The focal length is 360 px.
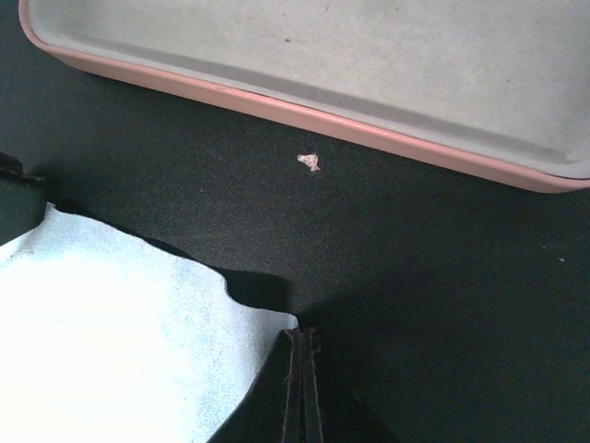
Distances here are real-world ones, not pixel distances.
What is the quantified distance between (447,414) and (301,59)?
101mm

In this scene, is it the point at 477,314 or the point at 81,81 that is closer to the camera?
the point at 477,314

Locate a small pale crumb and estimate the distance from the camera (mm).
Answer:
(310, 162), 100 mm

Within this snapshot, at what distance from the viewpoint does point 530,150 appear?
0.284 ft

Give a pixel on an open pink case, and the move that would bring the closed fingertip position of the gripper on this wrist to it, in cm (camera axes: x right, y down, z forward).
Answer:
(369,55), offset (1.8, -7.8, 0.0)

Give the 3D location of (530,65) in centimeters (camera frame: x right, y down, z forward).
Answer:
(5.9, -3.8, 8.8)

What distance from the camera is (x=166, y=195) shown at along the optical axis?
109mm

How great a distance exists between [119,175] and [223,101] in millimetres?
43

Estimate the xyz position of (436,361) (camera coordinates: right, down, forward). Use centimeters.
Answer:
(3.7, 3.5, 9.1)

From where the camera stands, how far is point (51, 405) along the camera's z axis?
0.11 m

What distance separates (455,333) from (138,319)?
8.9 centimetres

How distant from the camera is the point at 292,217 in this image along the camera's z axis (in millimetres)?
100

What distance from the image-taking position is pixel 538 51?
0.09m

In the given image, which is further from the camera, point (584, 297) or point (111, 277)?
point (111, 277)

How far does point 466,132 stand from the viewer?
9.0 centimetres

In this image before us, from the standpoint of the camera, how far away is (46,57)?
0.12 meters

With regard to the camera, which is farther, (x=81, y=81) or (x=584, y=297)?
(x=81, y=81)

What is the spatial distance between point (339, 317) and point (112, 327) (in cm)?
6.9

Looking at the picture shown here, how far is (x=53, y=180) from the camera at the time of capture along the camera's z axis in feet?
0.39
